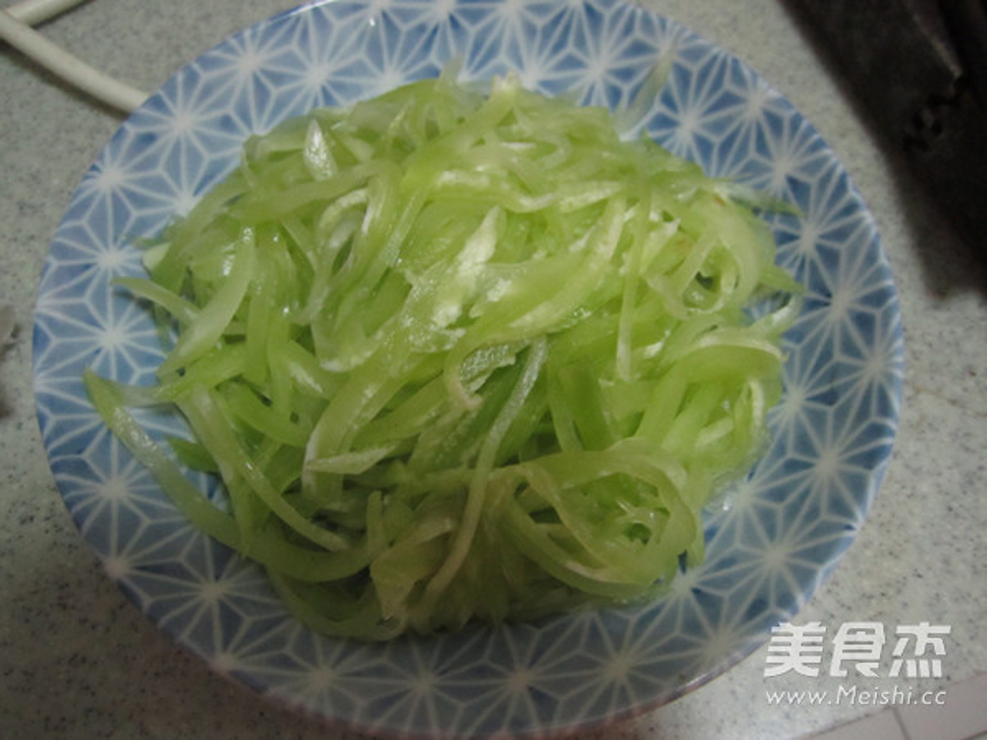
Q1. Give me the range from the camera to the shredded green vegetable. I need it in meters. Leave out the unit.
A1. 0.270

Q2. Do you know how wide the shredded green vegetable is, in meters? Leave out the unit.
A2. 0.160

